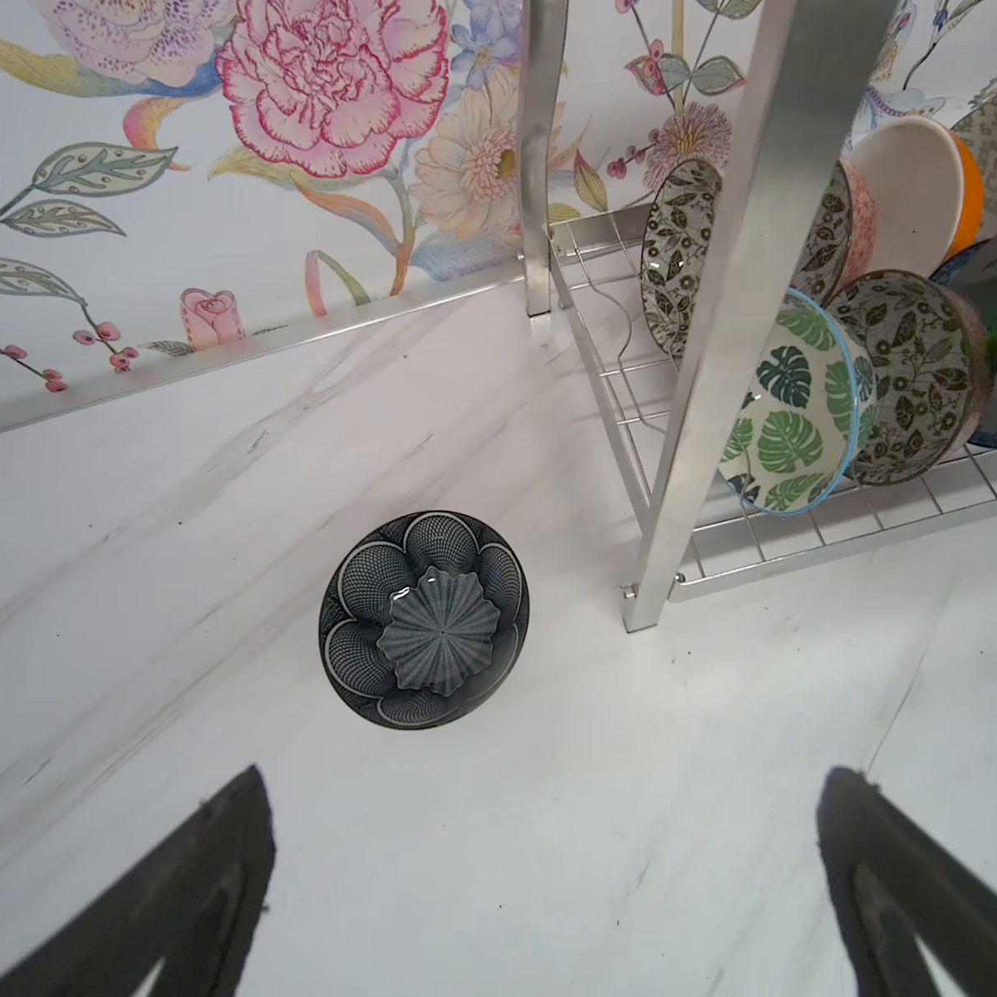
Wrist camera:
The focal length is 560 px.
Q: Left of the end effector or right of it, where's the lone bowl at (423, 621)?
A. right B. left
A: B
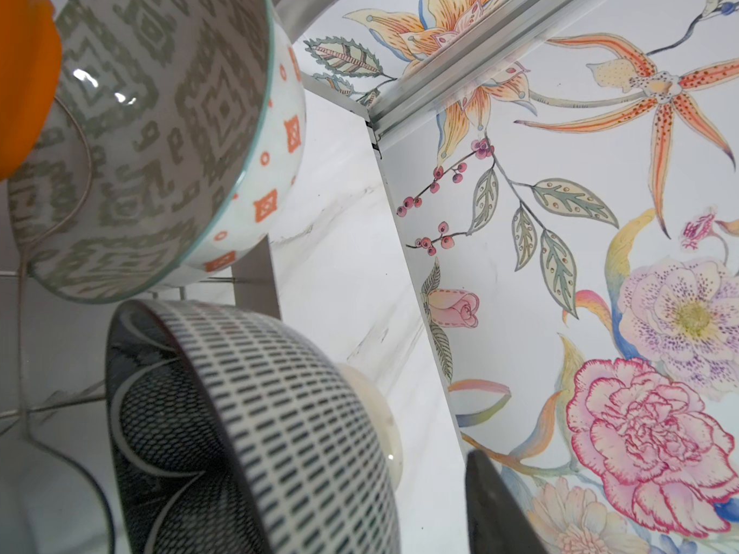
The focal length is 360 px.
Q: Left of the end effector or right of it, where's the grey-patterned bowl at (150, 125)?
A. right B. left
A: B
